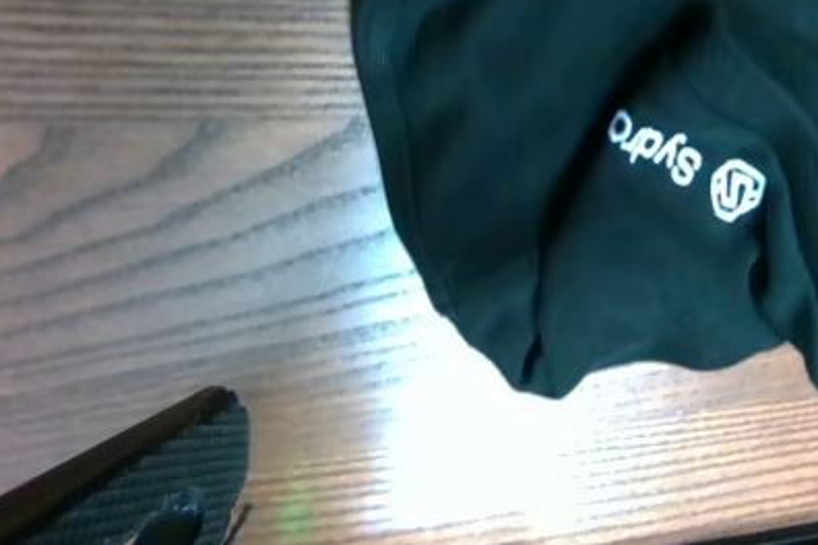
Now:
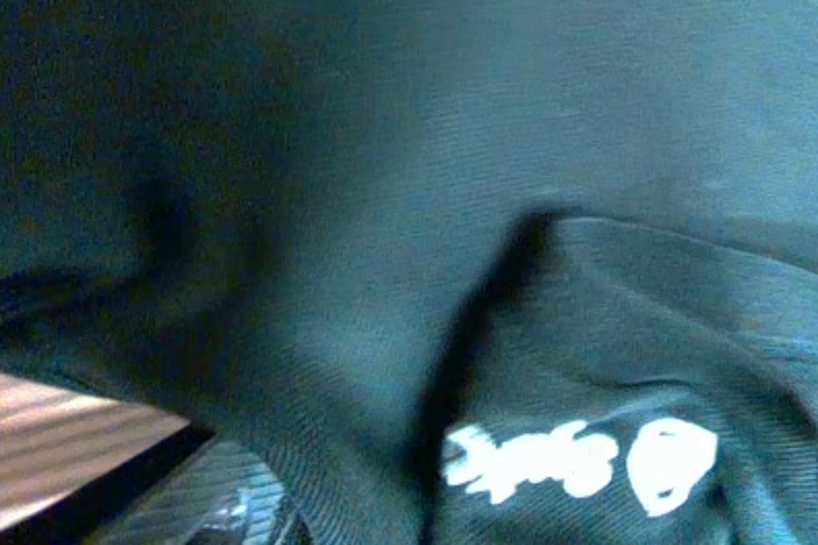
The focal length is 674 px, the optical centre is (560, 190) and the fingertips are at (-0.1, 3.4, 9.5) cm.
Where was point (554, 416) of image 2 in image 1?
[673, 122]
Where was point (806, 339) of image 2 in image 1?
out of view
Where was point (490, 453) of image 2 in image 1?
[632, 131]
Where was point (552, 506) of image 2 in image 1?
[660, 183]
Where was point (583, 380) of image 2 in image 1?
[699, 100]
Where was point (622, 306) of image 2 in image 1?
[740, 66]
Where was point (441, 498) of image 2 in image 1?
[603, 147]
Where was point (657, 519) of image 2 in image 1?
[720, 221]
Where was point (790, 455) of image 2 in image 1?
[816, 214]
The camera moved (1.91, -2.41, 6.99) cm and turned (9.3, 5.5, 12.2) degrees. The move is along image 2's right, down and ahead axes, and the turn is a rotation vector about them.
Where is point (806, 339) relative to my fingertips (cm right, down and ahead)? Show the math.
Same point in image 1: out of view, so can't triangulate
Depth ≈ 12.5 cm
Right of the camera = (x - centre x) · depth / focal length = (806 - 560) · 12.5 / 674 = 4.6 cm
Down from the camera = (y - centre y) · depth / focal length = (339 - 190) · 12.5 / 674 = 2.8 cm
From the fingertips = (right, down, depth) - fingertips = (4.6, 2.8, 12.5) - (-0.1, 3.4, 9.5) = (4.7, -0.6, 3.0) cm
If I closed now, would that point be between the fingertips? no
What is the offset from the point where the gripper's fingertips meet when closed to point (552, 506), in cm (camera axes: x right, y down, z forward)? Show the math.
Same point in image 1: (660, 183)
Lens distortion: small
Corrected for the turn = (660, 183) rotated by (-9.3, -5.5, -12.2) degrees = (603, 278)
Parallax in y = 278 - 506 = -228 px
Pixels from centre = 278 - 190 = 88 px
Depth = (focal length · move down - pixels from centre · move ahead) / parallax = (674 · (-2.41) - 88 · 6.99) / (-228) = (-1624.34 - 615.12) / (-228) = -2239.46 / (-228) = 9.8 cm
Right of the camera = (x - centre x) · depth / focal length = (552 - 560) · 9.8 / 674 = -0.1 cm
Down from the camera = (y - centre y) · depth / focal length = (506 - 190) · 9.8 / 674 = 4.6 cm
From the fingertips = (right, down, depth) - fingertips = (-0.1, 4.6, 9.8) - (-0.1, 3.4, 9.5) = (0.0, 1.2, 0.3) cm
If I closed now, would that point be between the fingertips? maybe
